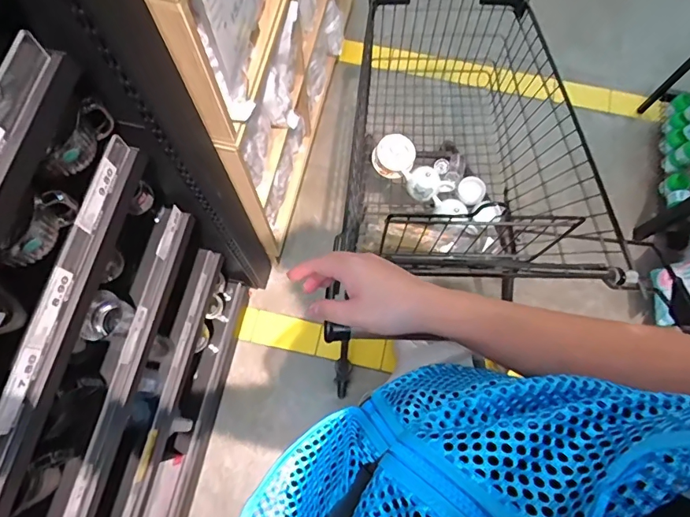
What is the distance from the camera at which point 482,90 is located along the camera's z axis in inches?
45.05

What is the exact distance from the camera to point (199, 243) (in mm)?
1041

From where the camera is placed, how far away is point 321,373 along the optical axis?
4.369 ft

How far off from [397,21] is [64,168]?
29.52 inches

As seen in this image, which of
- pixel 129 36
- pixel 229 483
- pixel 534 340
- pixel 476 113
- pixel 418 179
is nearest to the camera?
pixel 534 340

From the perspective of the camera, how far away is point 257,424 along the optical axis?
4.576 feet

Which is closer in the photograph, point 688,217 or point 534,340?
point 534,340

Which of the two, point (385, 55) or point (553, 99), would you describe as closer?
point (553, 99)

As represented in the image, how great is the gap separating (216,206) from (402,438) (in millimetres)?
698

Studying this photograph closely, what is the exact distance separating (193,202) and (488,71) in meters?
0.767

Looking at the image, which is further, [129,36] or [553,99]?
[553,99]

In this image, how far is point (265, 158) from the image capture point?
1.100m

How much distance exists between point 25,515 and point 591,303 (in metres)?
1.384

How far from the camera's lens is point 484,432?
0.809 ft

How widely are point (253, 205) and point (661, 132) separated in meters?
1.339

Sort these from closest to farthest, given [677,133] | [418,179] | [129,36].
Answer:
[129,36] → [418,179] → [677,133]

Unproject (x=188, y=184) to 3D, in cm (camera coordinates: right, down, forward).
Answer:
(-25.7, -12.1, 77.0)

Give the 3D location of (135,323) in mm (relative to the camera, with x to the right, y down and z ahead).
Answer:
(-332, 103, 744)

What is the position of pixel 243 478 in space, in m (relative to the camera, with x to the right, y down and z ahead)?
(-0.285, 0.619, 1.317)

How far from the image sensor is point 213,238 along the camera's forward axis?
1040 millimetres

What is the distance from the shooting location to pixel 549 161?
0.896 m

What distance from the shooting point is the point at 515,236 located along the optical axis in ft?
3.454

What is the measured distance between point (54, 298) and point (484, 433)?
0.497 metres
